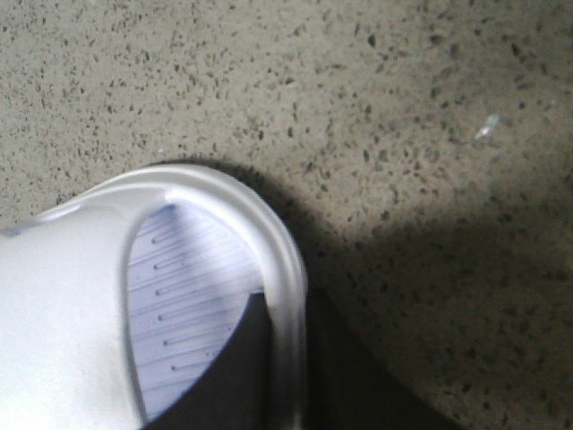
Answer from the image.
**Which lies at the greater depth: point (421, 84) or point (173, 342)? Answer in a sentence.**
Of the pair point (421, 84) and point (173, 342), the one farther out is point (173, 342).

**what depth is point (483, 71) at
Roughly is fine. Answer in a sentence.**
In this image, the depth of point (483, 71) is roughly 105 mm.

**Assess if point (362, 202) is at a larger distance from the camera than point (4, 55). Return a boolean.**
False

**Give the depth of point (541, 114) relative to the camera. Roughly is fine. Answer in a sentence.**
Point (541, 114) appears at a camera distance of 99 mm.

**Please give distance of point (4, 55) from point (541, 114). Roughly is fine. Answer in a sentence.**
The distance from point (4, 55) to point (541, 114) is 225 mm.

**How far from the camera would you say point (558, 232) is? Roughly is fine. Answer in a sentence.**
From the viewpoint of this photo, point (558, 232) is 98 mm away.

